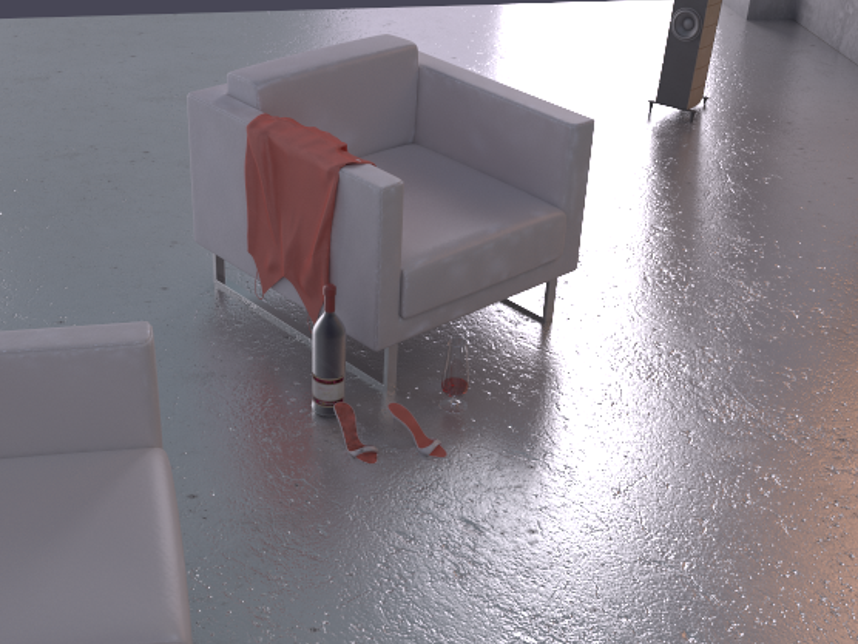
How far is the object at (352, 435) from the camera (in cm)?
413.9
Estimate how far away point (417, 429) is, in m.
4.125
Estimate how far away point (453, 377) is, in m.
4.252
